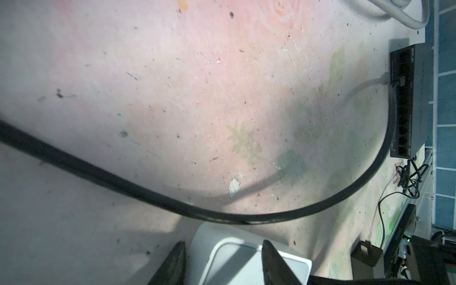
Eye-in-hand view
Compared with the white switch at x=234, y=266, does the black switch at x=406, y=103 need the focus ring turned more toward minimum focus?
no
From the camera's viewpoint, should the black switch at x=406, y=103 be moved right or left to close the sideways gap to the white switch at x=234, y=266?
left
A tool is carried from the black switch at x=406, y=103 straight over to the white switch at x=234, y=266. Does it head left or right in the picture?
left
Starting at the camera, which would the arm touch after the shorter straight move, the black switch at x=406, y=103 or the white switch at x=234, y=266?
the white switch
